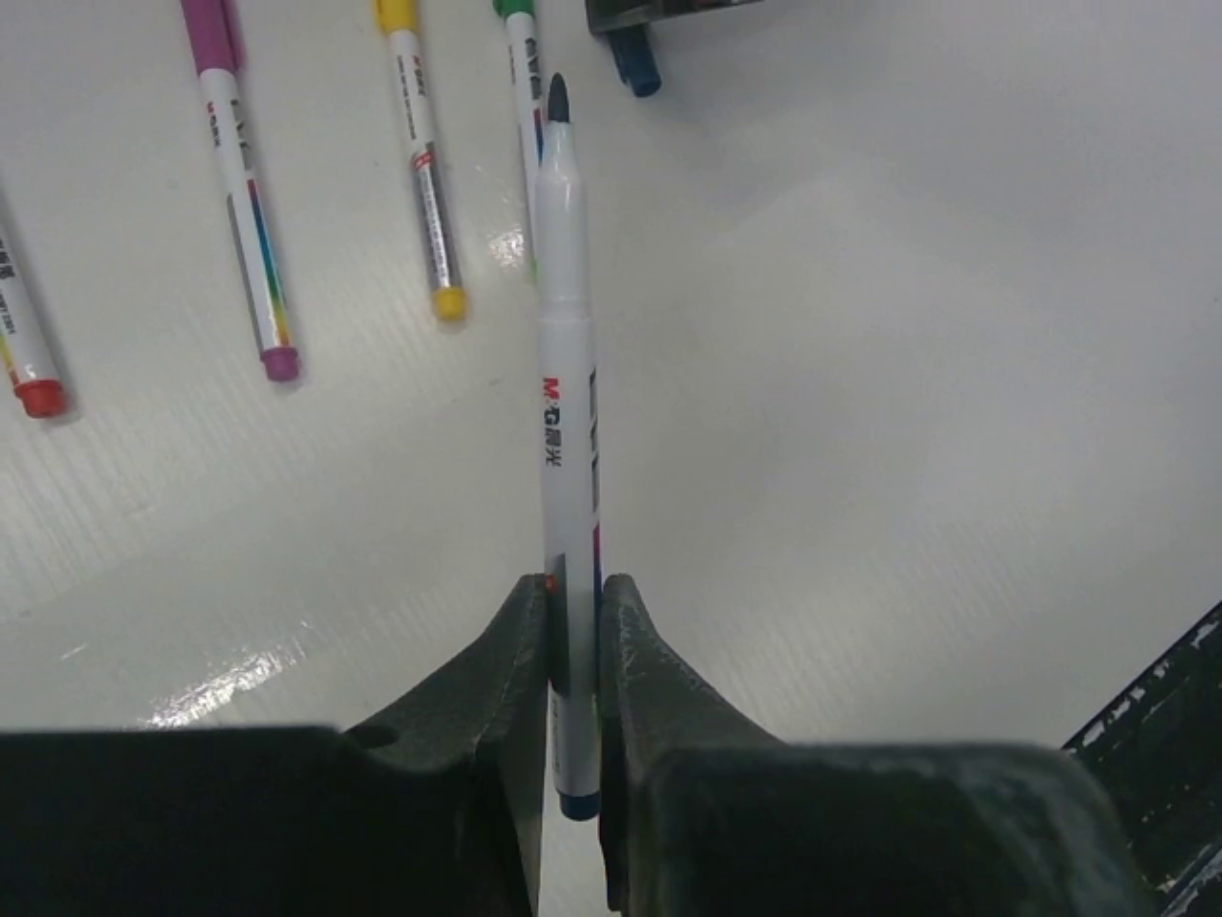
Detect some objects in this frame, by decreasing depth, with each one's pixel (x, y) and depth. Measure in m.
1. black plastic part: [1156, 749]; 0.278 m
2. green marker pen: [529, 83]; 0.255 m
3. yellow marker pen: [421, 170]; 0.238 m
4. purple marker pen: [212, 90]; 0.226 m
5. red marker pen: [25, 356]; 0.199 m

